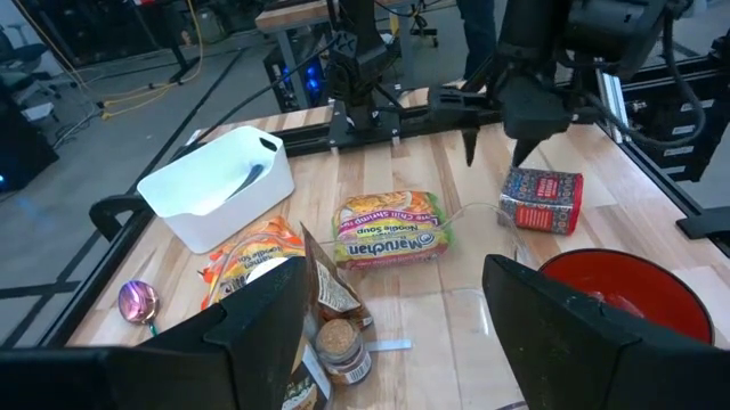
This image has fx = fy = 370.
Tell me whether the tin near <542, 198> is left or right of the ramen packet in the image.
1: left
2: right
2
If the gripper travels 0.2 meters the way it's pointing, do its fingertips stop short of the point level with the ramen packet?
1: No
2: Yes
2
